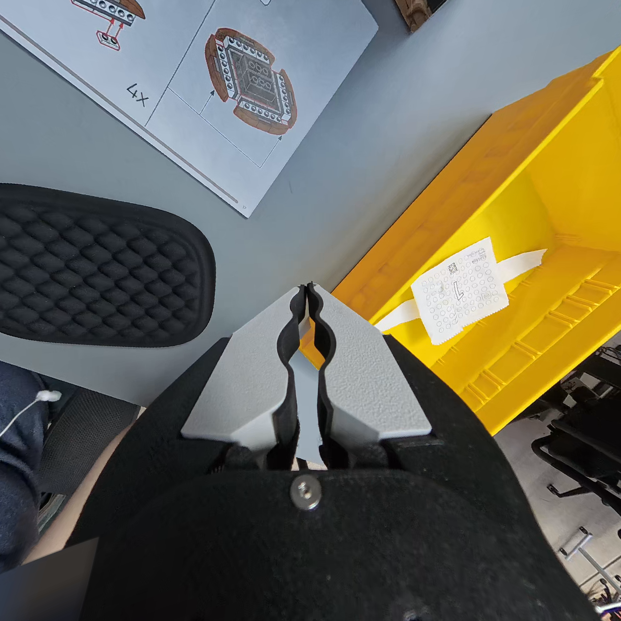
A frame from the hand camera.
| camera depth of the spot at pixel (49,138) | 187 mm |
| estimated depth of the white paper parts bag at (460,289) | 294 mm |
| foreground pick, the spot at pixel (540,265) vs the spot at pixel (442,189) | The spot at pixel (442,189) |
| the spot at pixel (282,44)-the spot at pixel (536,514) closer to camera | The spot at pixel (282,44) |
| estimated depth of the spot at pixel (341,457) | 265 mm |
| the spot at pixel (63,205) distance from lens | 189 mm |
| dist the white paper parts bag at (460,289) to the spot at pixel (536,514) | 3317 mm |
